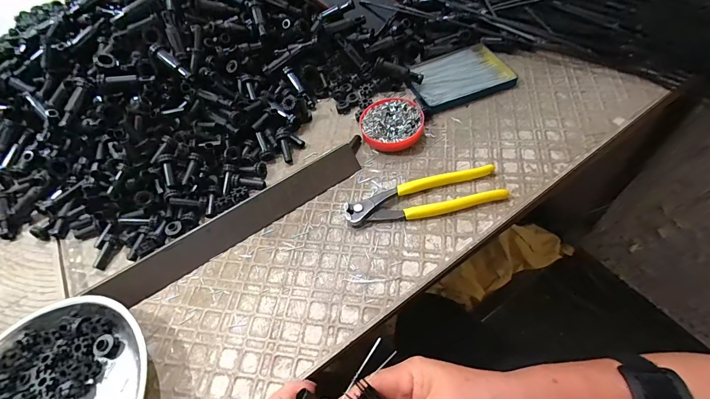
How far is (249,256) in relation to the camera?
0.37 m

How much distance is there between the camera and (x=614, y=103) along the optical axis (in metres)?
0.44

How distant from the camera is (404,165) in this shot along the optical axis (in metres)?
0.41

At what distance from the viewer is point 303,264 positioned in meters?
0.35

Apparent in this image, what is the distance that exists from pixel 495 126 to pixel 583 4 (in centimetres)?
27.2

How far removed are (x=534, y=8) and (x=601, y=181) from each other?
65.5 cm

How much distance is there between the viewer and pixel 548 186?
0.37 meters

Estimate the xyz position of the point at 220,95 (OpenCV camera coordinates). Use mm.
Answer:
(-179, -138, 461)

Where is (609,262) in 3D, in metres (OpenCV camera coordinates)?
(0.796, 0.198, 1.086)

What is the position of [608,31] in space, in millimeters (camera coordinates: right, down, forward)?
(356, -235, 486)

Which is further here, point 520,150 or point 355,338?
point 520,150

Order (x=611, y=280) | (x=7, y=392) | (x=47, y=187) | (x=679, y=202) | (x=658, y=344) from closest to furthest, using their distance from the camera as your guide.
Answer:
(x=7, y=392) < (x=47, y=187) < (x=679, y=202) < (x=658, y=344) < (x=611, y=280)

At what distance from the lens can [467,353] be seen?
484 millimetres

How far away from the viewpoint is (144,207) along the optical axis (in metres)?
0.39

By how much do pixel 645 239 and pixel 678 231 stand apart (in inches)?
3.66

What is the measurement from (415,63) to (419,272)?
0.35 m

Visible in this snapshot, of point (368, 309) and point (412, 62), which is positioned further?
point (412, 62)

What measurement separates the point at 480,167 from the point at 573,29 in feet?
0.96

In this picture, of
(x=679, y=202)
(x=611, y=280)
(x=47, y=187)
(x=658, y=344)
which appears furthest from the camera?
(x=611, y=280)

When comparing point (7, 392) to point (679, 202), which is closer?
point (7, 392)

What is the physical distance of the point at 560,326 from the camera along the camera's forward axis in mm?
978

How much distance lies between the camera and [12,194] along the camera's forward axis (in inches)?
17.94

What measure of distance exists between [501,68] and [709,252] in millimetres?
751
